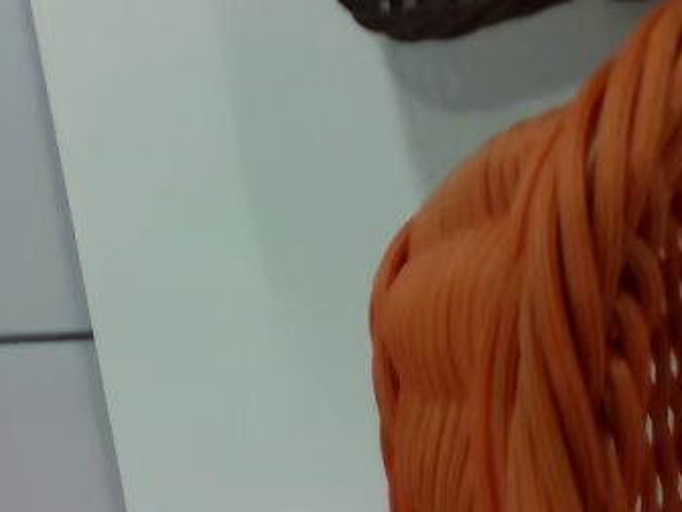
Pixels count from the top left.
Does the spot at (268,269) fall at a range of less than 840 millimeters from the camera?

yes

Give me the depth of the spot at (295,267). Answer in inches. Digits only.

17.5

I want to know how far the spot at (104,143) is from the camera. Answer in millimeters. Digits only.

493

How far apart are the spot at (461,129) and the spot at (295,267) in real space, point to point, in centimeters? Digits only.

8.0

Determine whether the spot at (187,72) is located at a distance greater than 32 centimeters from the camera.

yes

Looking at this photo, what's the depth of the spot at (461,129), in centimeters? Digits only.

40.8

